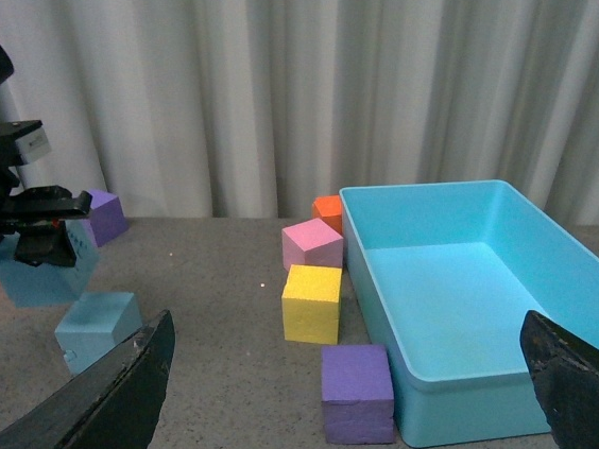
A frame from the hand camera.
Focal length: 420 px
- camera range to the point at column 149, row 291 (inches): 22
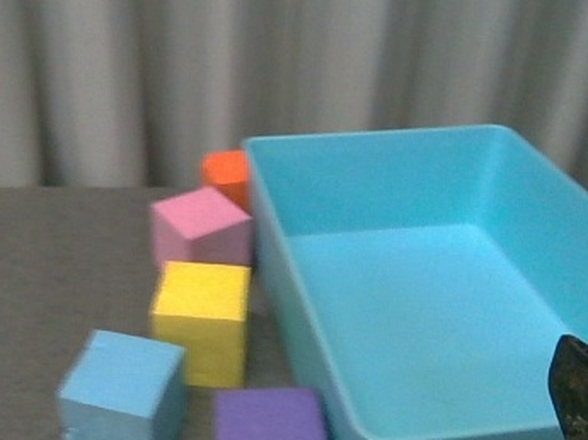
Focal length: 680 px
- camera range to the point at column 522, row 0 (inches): 26
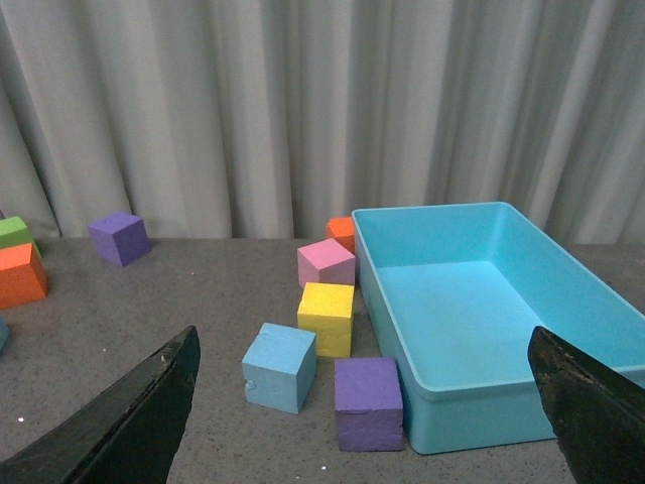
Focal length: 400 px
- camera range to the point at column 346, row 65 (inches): 23
